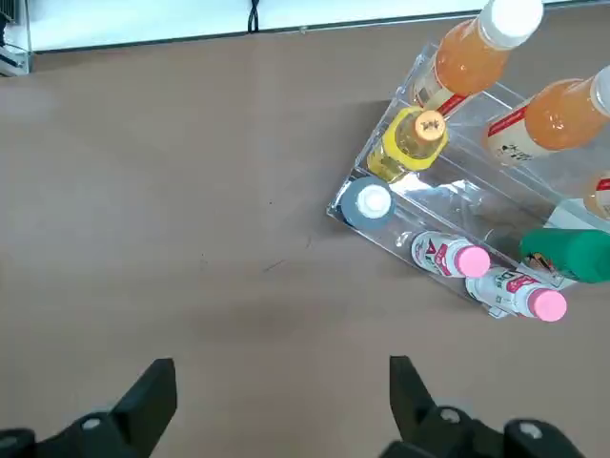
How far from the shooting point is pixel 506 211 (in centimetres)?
61.5

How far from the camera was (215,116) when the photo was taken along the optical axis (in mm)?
659

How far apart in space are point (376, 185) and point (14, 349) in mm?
729

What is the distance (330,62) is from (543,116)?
407mm

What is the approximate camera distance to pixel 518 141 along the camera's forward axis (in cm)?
37.8

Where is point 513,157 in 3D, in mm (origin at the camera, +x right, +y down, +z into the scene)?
(232, -82, 411)

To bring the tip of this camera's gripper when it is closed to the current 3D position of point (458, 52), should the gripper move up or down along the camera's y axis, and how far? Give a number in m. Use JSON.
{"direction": "up", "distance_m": 0.212}

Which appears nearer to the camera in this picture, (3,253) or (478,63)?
(478,63)

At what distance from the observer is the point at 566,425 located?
2.129 feet

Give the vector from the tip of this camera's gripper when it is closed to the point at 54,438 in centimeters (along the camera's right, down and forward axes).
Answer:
(-5.9, 0.1, -5.7)

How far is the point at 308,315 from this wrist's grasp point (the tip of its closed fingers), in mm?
516

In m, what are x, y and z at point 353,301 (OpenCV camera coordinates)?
(0.084, 0.127, 0.659)

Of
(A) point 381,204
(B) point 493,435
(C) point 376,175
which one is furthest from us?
(C) point 376,175

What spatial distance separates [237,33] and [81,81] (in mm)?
299

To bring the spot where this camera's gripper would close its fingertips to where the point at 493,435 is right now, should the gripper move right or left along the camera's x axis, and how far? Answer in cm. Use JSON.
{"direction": "right", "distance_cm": 5.8}

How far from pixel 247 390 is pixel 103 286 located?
0.33 m

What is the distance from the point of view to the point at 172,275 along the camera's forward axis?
0.67 meters

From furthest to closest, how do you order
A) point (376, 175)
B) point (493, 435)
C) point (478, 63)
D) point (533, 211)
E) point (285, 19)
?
1. point (285, 19)
2. point (533, 211)
3. point (376, 175)
4. point (478, 63)
5. point (493, 435)

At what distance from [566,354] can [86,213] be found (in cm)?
89.9

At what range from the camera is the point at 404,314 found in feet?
2.15

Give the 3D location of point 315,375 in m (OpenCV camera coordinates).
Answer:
(0.016, 0.261, 0.665)

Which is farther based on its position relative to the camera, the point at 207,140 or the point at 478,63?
the point at 207,140

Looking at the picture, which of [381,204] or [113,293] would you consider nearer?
[381,204]

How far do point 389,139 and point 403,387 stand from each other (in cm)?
32.0

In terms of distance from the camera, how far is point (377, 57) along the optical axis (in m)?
0.64

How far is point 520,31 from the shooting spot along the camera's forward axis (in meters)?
0.27

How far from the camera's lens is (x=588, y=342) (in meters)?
0.64
